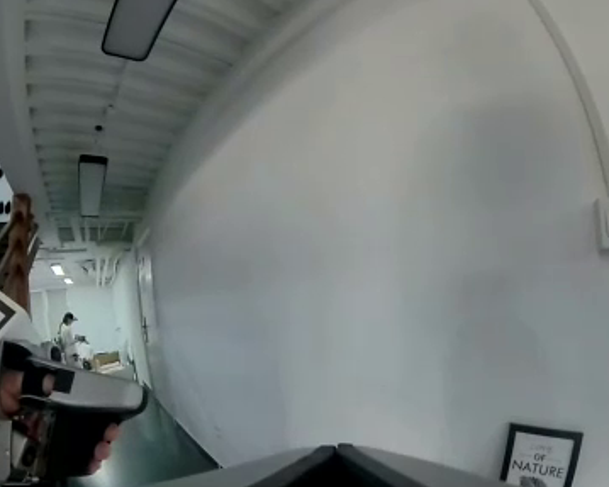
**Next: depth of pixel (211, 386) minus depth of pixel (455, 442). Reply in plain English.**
The offset in depth of pixel (211, 386) relative to pixel (455, 442) is 102.6 cm.

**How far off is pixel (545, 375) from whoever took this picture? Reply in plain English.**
From the look of it, pixel (545, 375) is 31.0 cm from the camera.

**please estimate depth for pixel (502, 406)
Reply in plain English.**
The camera's distance to pixel (502, 406) comes out to 35.2 cm.

